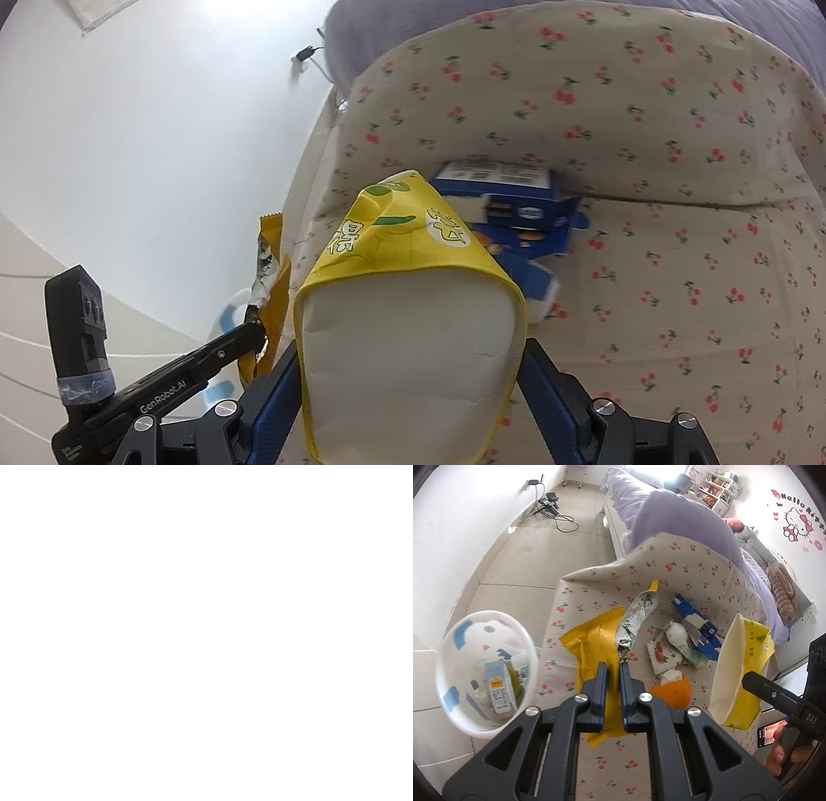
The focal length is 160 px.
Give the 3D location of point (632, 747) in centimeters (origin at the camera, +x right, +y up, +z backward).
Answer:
(2.6, -15.6, -16.1)

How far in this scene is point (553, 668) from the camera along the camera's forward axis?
0.182 m

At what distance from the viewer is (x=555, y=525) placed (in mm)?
921

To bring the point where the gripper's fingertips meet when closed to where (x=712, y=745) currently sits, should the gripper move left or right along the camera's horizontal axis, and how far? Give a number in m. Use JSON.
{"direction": "right", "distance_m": 0.046}

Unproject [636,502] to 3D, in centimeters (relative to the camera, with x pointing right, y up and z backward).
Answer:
(8.7, 45.3, -44.1)

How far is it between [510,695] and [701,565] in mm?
411

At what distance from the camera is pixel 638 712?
73 millimetres

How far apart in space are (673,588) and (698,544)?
9.0cm

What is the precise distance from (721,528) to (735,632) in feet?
0.688

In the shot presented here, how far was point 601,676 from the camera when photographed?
0.322 ft

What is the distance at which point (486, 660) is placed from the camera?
0.252 meters

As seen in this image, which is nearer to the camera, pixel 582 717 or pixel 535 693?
pixel 582 717

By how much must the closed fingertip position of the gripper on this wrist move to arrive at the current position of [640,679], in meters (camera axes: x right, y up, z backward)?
(0.041, -0.040, -0.085)

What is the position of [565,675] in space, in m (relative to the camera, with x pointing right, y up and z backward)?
(-0.058, -0.059, -0.183)

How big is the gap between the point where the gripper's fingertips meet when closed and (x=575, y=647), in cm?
4.0

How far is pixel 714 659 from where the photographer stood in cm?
22.6

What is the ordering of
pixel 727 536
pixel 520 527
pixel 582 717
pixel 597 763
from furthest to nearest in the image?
pixel 520 527 > pixel 727 536 > pixel 597 763 > pixel 582 717

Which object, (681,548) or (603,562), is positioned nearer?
(681,548)

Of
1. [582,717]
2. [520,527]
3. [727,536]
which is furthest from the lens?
[520,527]

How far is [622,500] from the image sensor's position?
55.8 cm

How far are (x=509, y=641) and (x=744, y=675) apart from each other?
0.349m

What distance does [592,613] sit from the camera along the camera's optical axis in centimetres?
24.2

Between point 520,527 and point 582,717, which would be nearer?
point 582,717

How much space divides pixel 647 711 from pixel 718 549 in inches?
11.06

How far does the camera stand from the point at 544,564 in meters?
0.695

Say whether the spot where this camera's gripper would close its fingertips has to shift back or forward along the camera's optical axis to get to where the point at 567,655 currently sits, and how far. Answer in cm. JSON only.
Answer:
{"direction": "forward", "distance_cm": 6.5}

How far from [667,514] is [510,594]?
62.2 cm
